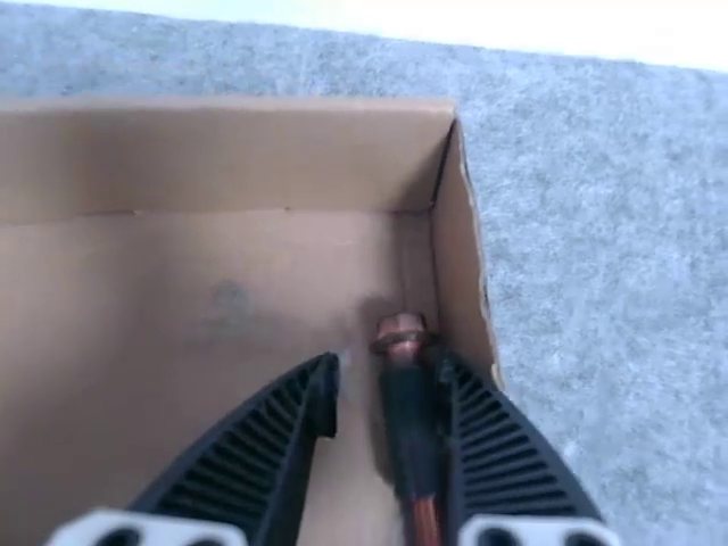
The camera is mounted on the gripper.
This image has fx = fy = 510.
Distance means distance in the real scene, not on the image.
A straight line from point (379, 494) to point (504, 501) would be 68 millimeters long.
Point (470, 212) lies at roughly 131 millimeters from the camera.
The z-distance from the camera to point (360, 307) is 167 millimeters.
Taking depth into account, point (629, 509) and point (470, 212) are 99 millimeters apart.
Measured from the camera, point (379, 494) is 147 millimeters away.
